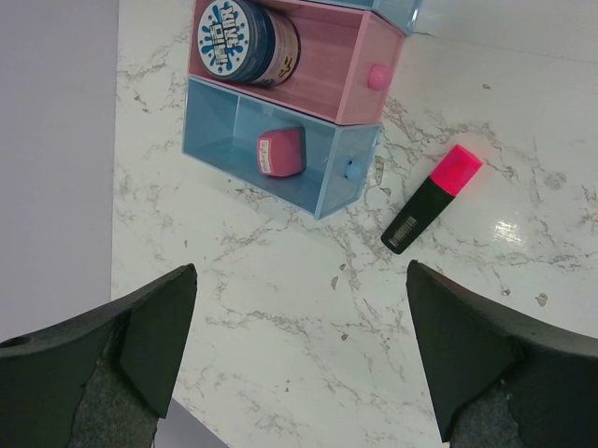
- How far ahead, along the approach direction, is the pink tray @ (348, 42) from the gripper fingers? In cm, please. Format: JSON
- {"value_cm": 24.6}
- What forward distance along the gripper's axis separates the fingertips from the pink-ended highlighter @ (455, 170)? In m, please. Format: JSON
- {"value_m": 0.132}
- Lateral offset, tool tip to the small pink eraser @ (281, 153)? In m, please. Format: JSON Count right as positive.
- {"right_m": -0.018}
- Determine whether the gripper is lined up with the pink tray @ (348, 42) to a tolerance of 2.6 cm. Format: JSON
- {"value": false}
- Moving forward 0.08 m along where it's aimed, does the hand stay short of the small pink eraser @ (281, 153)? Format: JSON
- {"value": true}
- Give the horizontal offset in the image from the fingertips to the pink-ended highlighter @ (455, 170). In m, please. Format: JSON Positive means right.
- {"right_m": 0.119}
